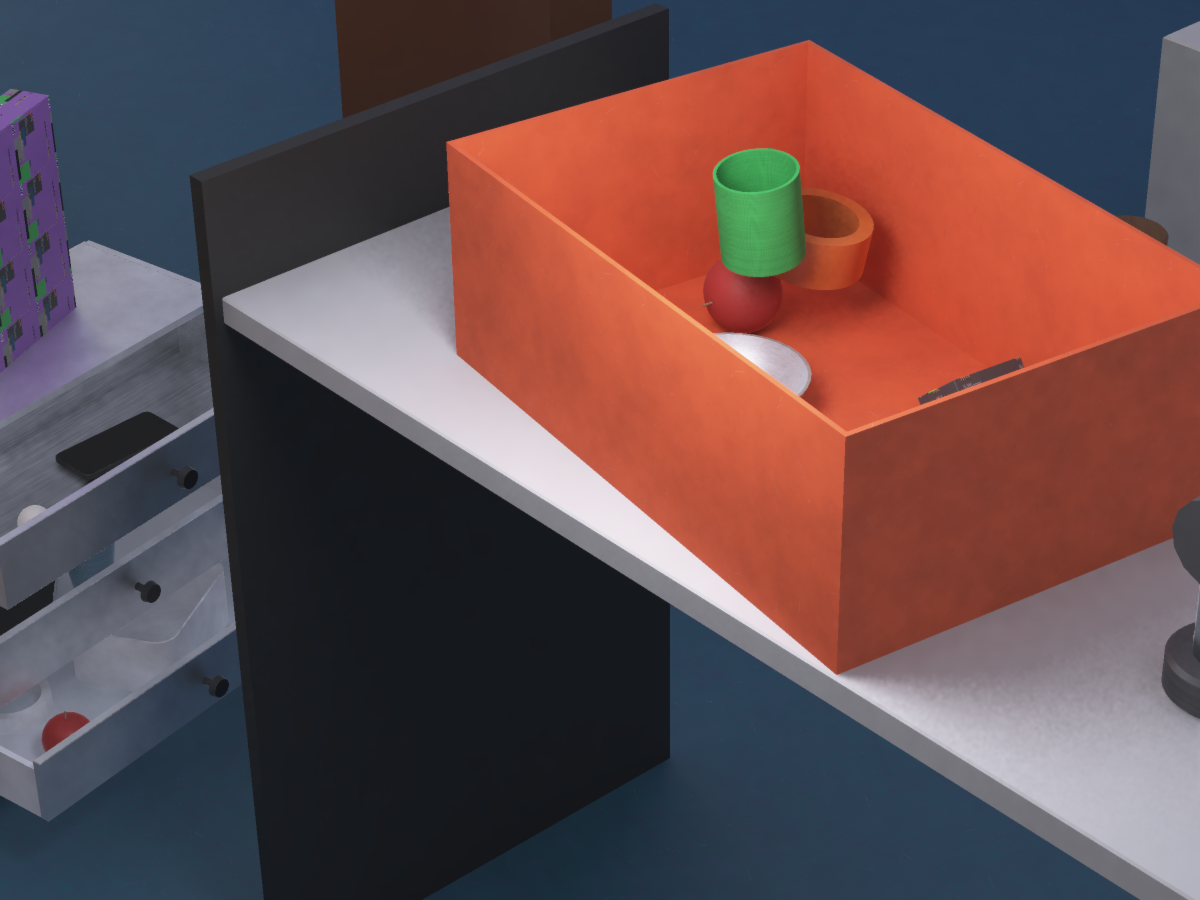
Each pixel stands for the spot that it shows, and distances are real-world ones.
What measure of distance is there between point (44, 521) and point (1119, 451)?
4.419ft

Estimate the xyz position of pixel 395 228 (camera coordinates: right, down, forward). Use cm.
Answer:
(-20.8, -22.5, 285.0)

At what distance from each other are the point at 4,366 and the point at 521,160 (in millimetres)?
1046

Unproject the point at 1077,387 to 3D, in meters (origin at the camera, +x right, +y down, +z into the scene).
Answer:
(0.374, -0.049, 2.201)

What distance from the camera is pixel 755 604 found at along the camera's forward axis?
7.477ft

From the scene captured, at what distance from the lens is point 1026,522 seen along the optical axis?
7.356 feet

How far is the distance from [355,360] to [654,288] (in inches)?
12.07

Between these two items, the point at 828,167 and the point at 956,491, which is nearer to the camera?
the point at 956,491

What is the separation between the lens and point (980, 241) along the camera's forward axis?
2.544 metres

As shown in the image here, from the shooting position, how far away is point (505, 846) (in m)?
3.375

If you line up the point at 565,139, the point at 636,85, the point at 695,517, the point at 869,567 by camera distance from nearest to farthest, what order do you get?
1. the point at 869,567
2. the point at 695,517
3. the point at 565,139
4. the point at 636,85

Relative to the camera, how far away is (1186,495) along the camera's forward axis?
7.675ft

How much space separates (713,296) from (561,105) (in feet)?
1.357

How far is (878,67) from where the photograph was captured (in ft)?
17.318

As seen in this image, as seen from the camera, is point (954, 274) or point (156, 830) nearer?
point (954, 274)

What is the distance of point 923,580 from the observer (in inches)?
86.84

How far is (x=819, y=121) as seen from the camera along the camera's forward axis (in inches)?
106.74
